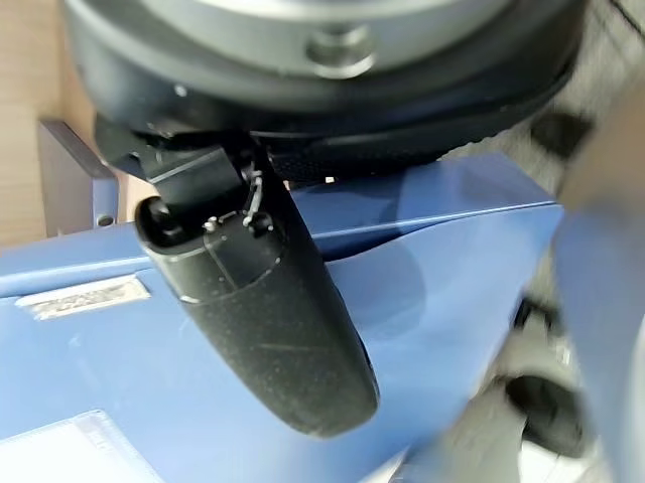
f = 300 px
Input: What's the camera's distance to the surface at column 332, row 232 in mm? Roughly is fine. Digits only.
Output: 94
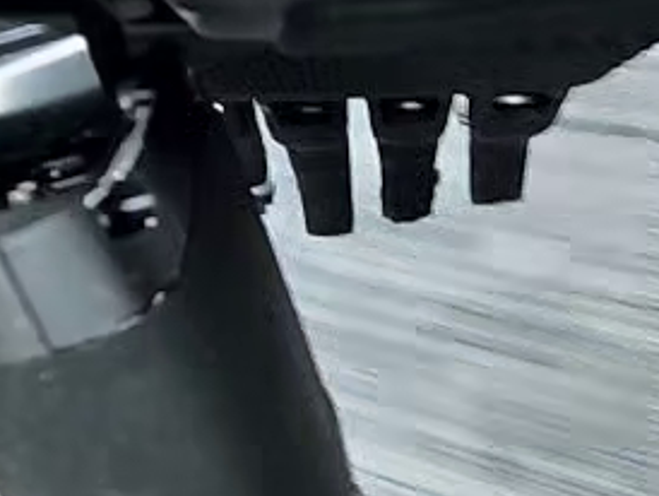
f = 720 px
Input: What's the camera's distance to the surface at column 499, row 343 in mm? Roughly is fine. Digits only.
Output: 561
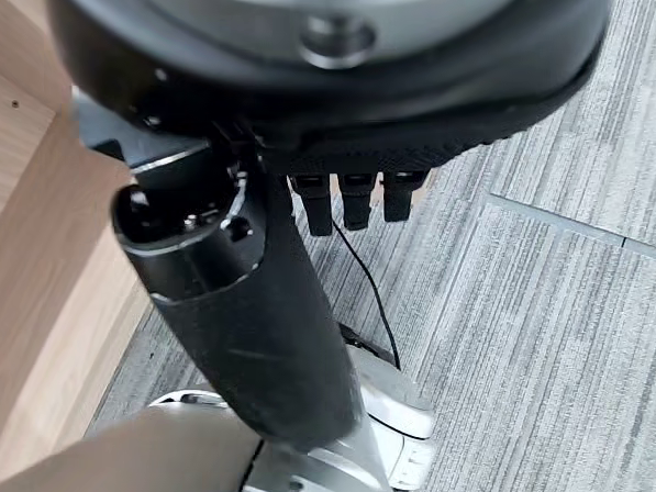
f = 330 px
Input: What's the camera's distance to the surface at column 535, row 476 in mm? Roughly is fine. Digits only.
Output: 482
